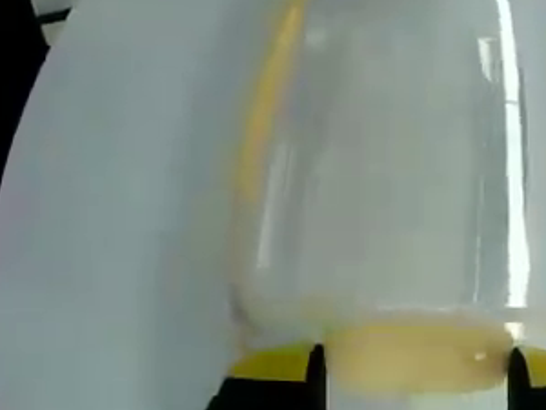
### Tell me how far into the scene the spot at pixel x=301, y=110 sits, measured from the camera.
23.5 centimeters or so.

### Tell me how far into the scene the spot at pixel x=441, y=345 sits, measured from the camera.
11.1 centimeters or so.

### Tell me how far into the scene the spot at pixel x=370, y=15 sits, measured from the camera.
24.3 centimeters or so.

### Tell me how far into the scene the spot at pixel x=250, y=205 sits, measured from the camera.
22.7 centimeters or so.

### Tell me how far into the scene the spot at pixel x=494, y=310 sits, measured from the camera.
17.7 centimeters or so.

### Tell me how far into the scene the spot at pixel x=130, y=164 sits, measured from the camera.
25.8 centimeters or so.

